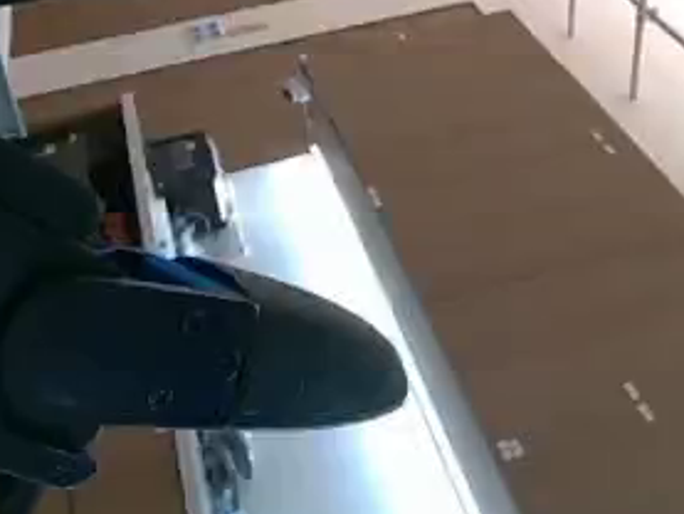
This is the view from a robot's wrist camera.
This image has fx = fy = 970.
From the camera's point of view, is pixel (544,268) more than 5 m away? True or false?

False

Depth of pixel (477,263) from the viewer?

2.94 m

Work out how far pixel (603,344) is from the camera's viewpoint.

2.72 m

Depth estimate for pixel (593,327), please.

2.76 m

